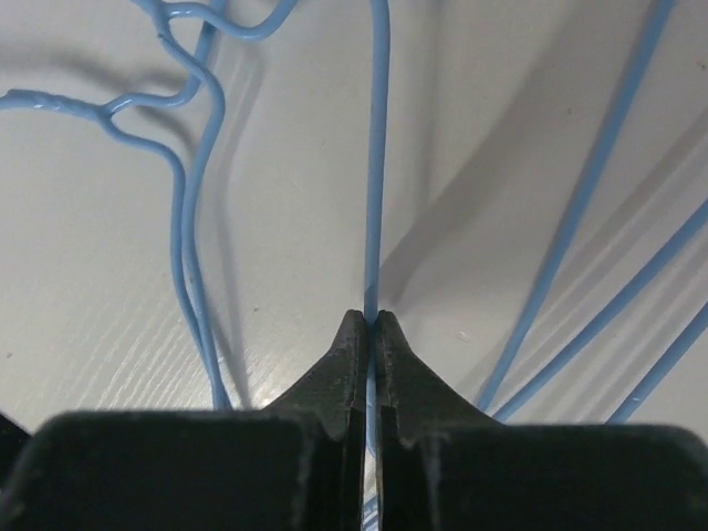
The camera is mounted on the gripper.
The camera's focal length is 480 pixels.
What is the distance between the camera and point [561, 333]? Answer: around 5.7 inches
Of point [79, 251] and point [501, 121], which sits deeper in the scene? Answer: point [79, 251]
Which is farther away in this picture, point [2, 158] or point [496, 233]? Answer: point [2, 158]
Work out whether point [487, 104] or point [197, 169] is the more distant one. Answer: point [197, 169]
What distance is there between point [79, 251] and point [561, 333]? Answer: around 6.8 inches
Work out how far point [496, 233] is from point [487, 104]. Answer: around 1.5 inches
